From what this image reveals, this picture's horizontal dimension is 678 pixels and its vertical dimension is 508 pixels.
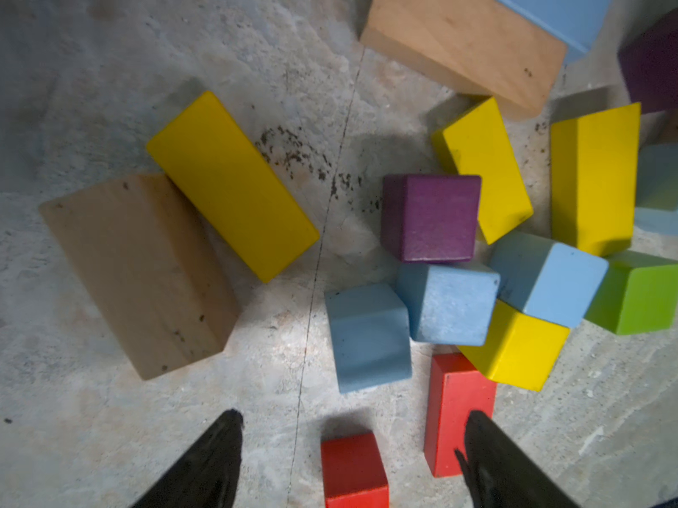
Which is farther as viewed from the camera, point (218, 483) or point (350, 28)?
point (350, 28)

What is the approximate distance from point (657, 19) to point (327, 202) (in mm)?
164

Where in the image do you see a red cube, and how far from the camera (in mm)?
[354,470], 133 mm

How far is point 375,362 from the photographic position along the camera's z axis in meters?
0.109

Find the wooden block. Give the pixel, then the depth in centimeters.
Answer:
(140, 272), 9.1 centimeters

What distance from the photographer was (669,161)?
0.389 ft

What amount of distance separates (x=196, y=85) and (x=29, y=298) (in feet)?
0.338

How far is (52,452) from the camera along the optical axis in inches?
5.30

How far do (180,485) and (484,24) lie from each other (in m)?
0.157

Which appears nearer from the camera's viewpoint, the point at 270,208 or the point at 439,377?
the point at 270,208

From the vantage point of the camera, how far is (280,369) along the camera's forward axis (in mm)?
138

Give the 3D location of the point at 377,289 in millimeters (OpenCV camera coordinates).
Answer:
(17, 15, 124)

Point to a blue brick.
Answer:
[568, 17]

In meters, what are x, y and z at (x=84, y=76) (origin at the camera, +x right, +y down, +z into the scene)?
(-0.088, -0.058, 0.104)

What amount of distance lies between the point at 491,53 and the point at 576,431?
0.210 m

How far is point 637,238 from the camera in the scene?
14.5 centimetres

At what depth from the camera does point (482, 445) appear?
79 millimetres

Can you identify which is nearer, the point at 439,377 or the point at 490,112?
the point at 490,112

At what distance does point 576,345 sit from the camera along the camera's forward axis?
0.513ft

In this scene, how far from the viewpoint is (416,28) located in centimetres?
9.8
